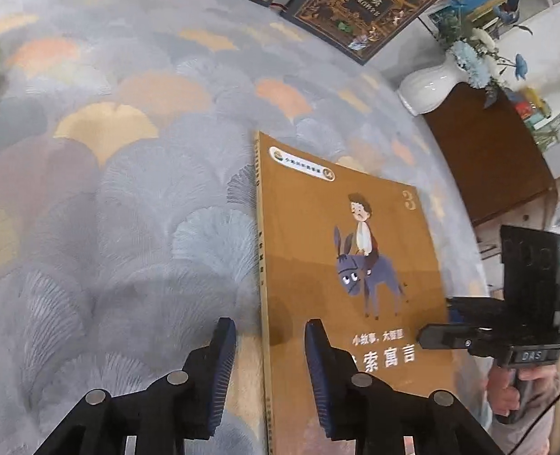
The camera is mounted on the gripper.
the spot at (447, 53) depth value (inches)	16.1
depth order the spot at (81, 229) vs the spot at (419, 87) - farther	spot at (419, 87)
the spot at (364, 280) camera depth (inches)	6.7
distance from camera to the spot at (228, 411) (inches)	3.9
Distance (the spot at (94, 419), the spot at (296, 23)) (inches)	20.6
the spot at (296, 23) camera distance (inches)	14.8
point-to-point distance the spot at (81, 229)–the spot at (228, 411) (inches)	4.0
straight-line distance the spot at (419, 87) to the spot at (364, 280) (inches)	20.5
